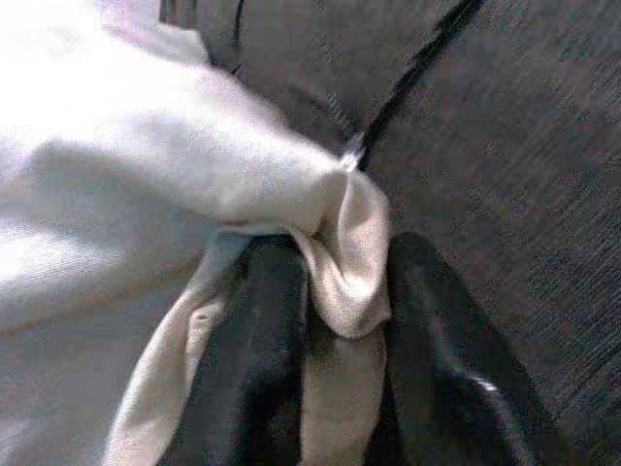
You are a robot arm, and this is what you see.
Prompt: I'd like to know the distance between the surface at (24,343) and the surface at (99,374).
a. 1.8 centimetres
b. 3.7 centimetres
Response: a

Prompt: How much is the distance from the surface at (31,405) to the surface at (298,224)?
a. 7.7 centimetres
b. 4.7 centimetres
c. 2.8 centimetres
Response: a

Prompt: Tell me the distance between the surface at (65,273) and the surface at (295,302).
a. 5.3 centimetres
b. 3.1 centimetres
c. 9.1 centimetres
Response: a

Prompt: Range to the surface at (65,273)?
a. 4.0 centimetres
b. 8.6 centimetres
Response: b

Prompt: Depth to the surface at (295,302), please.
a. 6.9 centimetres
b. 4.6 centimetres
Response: a

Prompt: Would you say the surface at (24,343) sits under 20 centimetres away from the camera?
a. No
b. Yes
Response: b

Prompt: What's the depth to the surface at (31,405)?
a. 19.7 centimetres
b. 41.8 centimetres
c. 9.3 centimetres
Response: c

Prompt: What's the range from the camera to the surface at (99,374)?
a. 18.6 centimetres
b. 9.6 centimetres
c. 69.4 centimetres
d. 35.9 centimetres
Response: b

